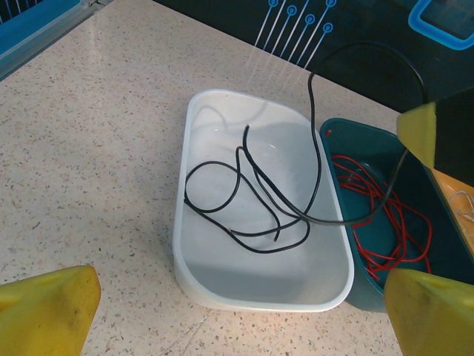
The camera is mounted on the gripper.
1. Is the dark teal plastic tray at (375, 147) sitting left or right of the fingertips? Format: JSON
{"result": "right"}
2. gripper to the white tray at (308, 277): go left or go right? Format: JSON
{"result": "right"}
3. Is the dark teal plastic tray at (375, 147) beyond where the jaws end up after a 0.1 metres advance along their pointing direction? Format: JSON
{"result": true}
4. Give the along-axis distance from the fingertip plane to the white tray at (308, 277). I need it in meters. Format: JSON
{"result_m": 0.151}
